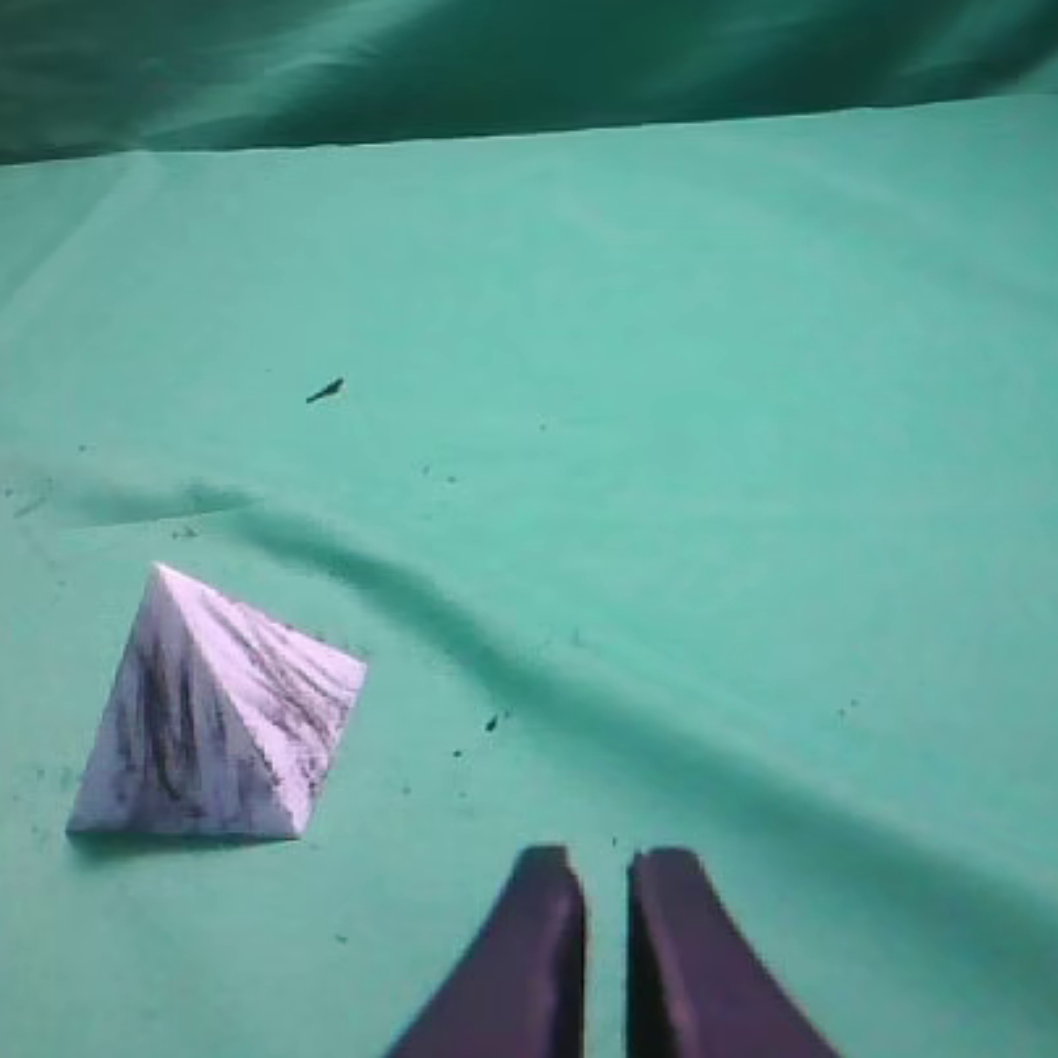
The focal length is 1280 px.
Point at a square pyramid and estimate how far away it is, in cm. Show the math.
Location: (229, 705)
Edges: (180, 835), (262, 614)
Size in pixels = √((262 − 180)² + (835 − 614)²) = 236 px
Physical size ≈ 5.5 cm
Distance = focal length × physical size / size in pixels = 1280 × 5.5 / 236 = 29.8 cm
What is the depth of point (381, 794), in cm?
30.7
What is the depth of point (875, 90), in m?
0.605
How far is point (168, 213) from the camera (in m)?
0.564
